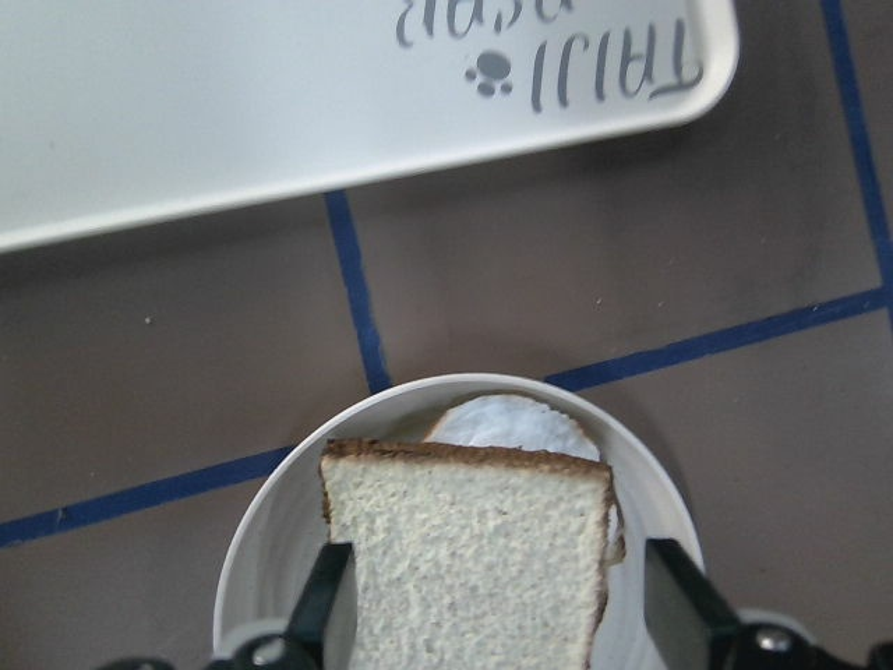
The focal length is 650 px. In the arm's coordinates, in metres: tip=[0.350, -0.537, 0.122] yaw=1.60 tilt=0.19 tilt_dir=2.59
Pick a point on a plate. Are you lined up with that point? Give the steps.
Plate: pixel (281, 536)
Spot straight below the gripper: (459, 502)
Offset right in the picture ≈ -0.069 m
Offset up in the picture ≈ -0.016 m
Picture right, in the arm's axes = (cos(yaw), sin(yaw)) = (cos(1.60), sin(1.60)) = (-0.029, 1.000)
Picture up, in the arm's axes = (-sin(yaw), cos(yaw)) = (-1.000, -0.029)
Move = offset right × picture right + offset up × picture up = -0.069 × (-0.029, 1.000) + (-0.016) × (-1.000, -0.029) = (0.018, -0.069) m
Goal = tip + move = (0.350, -0.537) + (0.018, -0.069) = (0.368, -0.606) m
Distance to move = √(0.018² + (-0.069)²) = 0.071 m
Lined up (within 0.02 m)? 0.071 ≥ 0.02, so no
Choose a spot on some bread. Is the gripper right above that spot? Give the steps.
Bread: pixel (479, 543)
Spot straight below the gripper: (459, 502)
Offset right in the picture ≈ 0.007 m
Offset up in the picture ≈ -0.015 m
Picture right, in the arm's axes = (cos(yaw), sin(yaw)) = (cos(1.60), sin(1.60)) = (-0.029, 1.000)
Picture up, in the arm's axes = (-sin(yaw), cos(yaw)) = (-1.000, -0.029)
Move = offset right × picture right + offset up × picture up = 0.007 × (-0.029, 1.000) + (-0.015) × (-1.000, -0.029) = (0.015, 0.007) m
Goal = tip + move = (0.350, -0.537) + (0.015, 0.007) = (0.365, -0.530) m
Distance to move = √(0.015² + 0.007²) = 0.017 m
Lined up (within 0.02 m)? 0.017 < 0.02, so yes
